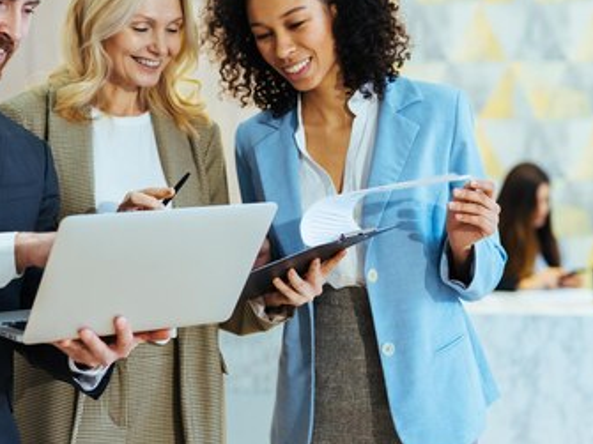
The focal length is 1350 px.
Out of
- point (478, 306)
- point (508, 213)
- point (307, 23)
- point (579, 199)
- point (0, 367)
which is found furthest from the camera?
point (579, 199)

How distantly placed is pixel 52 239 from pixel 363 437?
78cm

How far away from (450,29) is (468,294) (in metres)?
4.24

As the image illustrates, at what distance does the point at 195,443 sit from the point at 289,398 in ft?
0.59

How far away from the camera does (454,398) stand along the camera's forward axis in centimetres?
228

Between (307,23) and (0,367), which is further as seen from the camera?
(307,23)

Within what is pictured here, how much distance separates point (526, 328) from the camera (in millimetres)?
4204

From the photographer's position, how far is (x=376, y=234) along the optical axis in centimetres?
216

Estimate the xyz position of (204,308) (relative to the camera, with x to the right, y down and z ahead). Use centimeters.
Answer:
(-13, 12, 190)

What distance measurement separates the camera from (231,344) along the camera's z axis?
173 inches

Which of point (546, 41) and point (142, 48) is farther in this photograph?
point (546, 41)

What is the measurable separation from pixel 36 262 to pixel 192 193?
703 millimetres

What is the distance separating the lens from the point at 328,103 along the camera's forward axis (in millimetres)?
2367

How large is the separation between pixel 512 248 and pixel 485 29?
150 cm

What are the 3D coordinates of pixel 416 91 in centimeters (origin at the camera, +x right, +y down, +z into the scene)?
(21, -22, 232)

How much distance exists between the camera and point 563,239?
6413mm

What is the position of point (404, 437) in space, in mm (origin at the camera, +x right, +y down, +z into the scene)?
(177, 354, 2230)

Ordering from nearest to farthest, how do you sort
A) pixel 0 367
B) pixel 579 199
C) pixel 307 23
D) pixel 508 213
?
pixel 0 367 < pixel 307 23 < pixel 508 213 < pixel 579 199

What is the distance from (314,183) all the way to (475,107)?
4.20 metres

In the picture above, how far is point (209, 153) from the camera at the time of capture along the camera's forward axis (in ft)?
8.14

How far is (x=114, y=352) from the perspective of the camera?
1848 mm

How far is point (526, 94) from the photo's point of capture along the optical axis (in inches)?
251

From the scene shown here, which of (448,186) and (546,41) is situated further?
(546,41)
